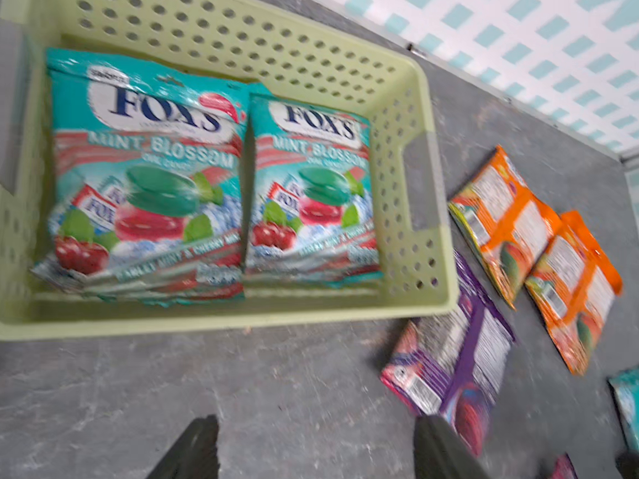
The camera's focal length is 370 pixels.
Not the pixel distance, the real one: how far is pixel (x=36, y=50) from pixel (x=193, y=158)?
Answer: 10.2 cm
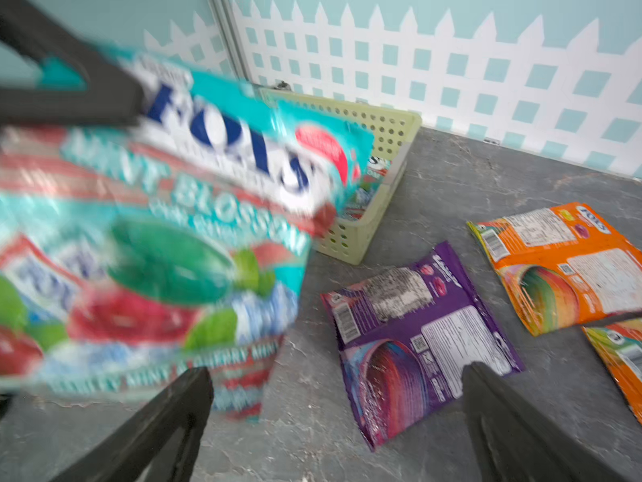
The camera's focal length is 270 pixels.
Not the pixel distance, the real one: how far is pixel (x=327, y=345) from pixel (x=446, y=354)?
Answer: 11.6 cm
